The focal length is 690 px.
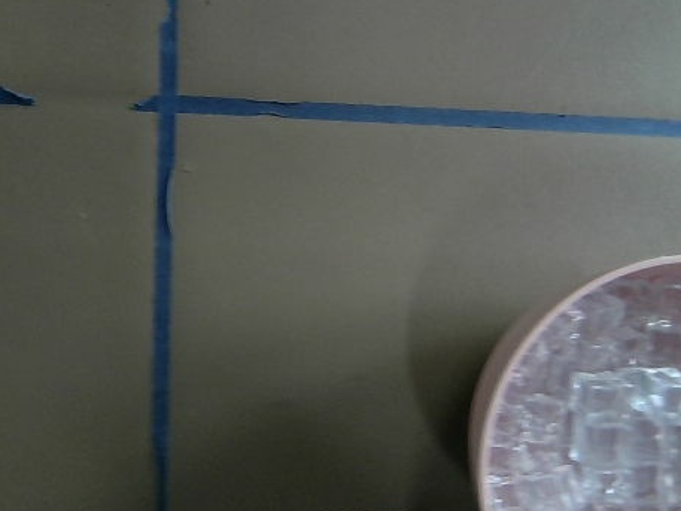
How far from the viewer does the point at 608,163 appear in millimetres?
419

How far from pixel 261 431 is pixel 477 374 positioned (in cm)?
13.3

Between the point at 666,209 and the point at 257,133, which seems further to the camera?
the point at 666,209

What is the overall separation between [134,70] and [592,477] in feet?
1.091

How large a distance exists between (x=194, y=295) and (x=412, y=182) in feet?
0.470

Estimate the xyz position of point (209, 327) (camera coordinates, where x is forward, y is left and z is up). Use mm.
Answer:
(400, 76, -42)

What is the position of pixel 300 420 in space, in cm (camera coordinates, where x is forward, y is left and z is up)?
(41.1, 2.4, -9.8)

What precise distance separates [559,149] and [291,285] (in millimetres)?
179

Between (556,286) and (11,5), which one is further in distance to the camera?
(556,286)

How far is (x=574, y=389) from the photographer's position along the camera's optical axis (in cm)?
37.1

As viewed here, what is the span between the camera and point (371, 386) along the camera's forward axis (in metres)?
0.414

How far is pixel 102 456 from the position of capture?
1.310 ft

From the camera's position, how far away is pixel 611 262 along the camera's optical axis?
42.5 centimetres

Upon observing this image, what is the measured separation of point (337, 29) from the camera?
0.393 m

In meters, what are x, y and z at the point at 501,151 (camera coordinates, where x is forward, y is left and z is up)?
(0.411, -0.095, 0.062)

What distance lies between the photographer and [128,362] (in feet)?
1.299

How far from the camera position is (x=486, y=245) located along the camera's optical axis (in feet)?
1.361

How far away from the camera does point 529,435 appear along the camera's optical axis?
37.6cm

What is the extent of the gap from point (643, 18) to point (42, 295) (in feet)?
1.270

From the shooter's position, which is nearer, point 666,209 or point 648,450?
point 648,450

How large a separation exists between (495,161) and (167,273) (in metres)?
0.203
